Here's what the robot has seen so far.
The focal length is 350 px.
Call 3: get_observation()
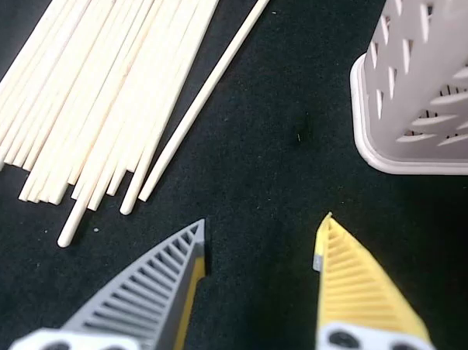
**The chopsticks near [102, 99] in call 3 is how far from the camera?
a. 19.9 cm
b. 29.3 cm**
a. 19.9 cm

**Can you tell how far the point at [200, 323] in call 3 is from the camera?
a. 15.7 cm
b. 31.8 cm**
a. 15.7 cm

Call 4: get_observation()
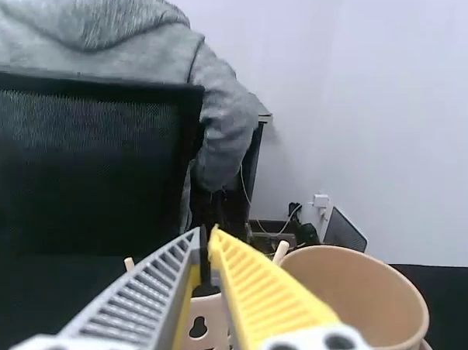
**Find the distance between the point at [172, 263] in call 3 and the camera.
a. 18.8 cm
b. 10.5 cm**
b. 10.5 cm

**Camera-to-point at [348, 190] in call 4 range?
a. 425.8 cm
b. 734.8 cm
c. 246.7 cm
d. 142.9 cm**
d. 142.9 cm

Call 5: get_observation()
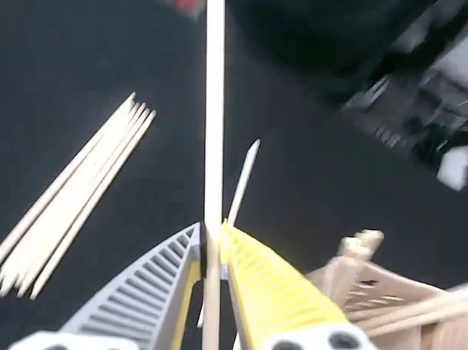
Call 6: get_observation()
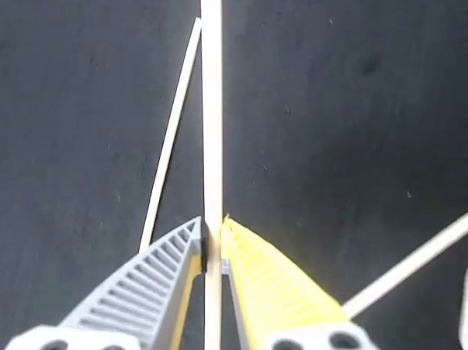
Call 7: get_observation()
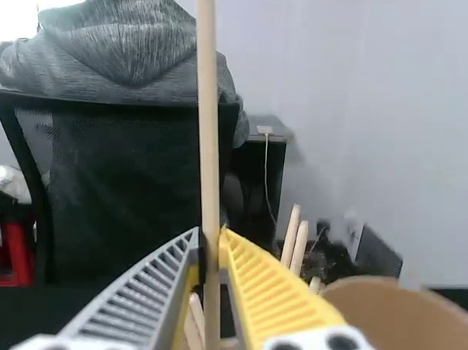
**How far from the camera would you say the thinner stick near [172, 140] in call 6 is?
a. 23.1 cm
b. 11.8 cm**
a. 23.1 cm

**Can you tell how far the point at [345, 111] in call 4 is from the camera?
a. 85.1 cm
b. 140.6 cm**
b. 140.6 cm

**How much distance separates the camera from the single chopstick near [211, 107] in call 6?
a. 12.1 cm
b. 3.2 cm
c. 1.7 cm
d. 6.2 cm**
a. 12.1 cm

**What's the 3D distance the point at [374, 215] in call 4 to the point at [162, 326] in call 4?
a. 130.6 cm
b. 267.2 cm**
a. 130.6 cm

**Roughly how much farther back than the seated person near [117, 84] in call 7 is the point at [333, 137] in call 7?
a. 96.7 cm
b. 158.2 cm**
a. 96.7 cm

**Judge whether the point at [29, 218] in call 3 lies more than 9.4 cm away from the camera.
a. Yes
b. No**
a. Yes

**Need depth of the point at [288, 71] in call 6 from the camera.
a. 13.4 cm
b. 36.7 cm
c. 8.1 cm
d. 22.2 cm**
d. 22.2 cm

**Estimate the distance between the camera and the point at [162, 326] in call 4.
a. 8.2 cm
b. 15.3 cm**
a. 8.2 cm

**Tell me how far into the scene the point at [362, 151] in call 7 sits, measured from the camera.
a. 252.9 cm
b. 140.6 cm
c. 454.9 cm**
b. 140.6 cm

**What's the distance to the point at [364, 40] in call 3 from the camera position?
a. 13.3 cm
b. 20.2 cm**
b. 20.2 cm

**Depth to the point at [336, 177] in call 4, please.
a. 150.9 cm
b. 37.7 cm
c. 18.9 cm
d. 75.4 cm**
a. 150.9 cm

